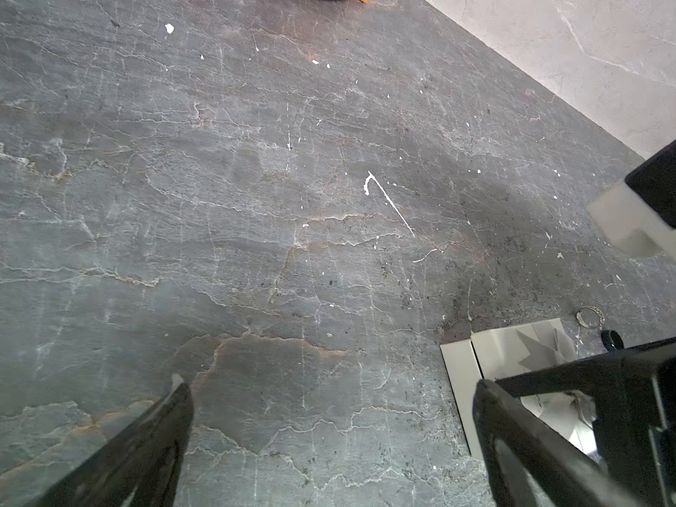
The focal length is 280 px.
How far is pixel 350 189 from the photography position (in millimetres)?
245

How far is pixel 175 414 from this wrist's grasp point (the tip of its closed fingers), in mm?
49

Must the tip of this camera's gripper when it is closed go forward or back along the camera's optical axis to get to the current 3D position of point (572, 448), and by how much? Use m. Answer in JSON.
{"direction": "back", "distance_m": 0.030}

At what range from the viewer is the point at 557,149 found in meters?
0.435

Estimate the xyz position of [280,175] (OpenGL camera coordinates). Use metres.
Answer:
(-0.046, 0.058, -0.222)

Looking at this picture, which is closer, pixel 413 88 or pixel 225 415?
pixel 225 415

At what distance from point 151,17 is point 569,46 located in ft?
2.059

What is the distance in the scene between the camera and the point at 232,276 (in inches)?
7.15

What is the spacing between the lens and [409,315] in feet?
0.732

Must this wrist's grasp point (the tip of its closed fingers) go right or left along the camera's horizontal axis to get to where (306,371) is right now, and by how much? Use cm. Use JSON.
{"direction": "left", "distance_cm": 1.9}

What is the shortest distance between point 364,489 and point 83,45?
1.093ft

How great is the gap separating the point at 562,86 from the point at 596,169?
7.01 inches

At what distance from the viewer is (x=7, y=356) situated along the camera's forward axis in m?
0.130

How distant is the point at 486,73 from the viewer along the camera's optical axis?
437mm

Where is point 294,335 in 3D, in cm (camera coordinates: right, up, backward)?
(-2.8, -4.9, -18.4)

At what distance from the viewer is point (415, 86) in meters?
0.340

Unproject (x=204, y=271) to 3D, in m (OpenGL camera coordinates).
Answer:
(-0.083, -0.010, -0.176)

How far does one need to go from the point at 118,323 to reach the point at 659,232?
0.864 feet

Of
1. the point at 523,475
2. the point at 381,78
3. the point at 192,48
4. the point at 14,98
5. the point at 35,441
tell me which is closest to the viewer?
the point at 523,475

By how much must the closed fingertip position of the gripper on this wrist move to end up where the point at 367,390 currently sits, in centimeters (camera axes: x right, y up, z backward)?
(2.0, -3.7, -9.3)

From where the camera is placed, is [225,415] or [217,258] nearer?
[225,415]

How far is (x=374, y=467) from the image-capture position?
0.176 m

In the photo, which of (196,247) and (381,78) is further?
(381,78)

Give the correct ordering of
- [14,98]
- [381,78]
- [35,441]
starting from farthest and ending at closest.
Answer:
[381,78] → [14,98] → [35,441]

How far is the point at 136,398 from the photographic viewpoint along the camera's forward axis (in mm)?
143

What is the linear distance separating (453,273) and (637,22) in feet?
1.810
